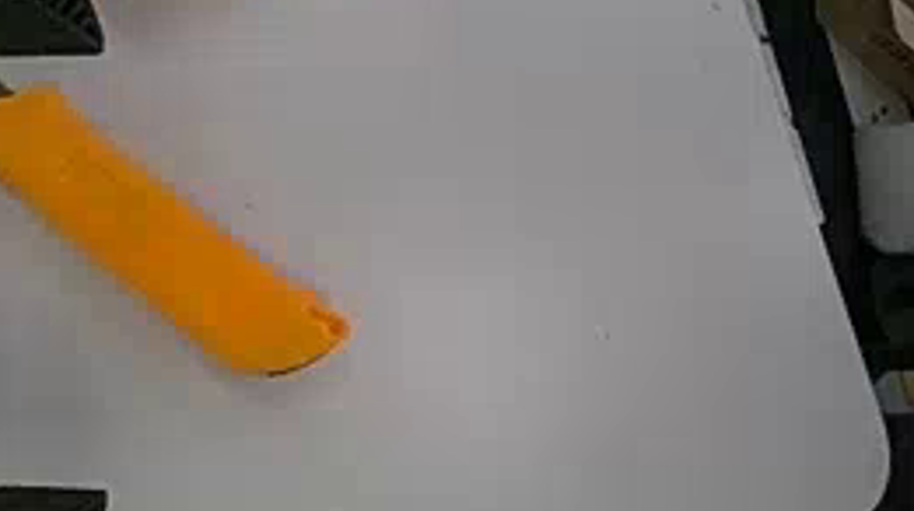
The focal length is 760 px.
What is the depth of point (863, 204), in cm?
208.1
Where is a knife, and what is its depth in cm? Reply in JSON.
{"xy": [155, 232], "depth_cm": 22.5}
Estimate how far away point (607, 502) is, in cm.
34.1
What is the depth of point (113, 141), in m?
0.243
